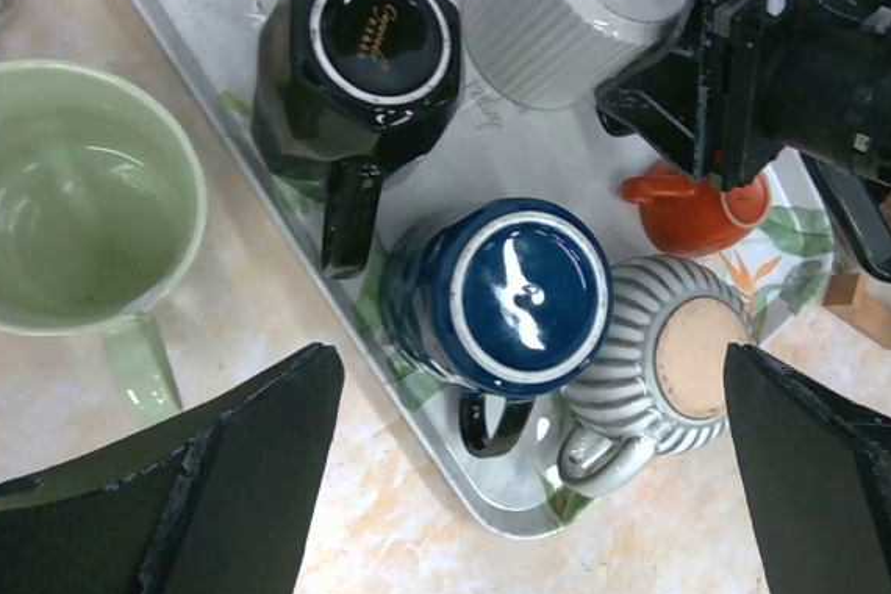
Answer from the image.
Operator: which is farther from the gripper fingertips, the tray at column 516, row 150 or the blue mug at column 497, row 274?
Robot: the tray
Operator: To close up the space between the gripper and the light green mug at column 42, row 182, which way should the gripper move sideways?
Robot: left
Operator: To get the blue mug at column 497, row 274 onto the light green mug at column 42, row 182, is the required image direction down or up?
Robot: up
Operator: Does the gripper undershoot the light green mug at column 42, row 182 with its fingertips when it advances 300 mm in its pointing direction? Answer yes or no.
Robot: no
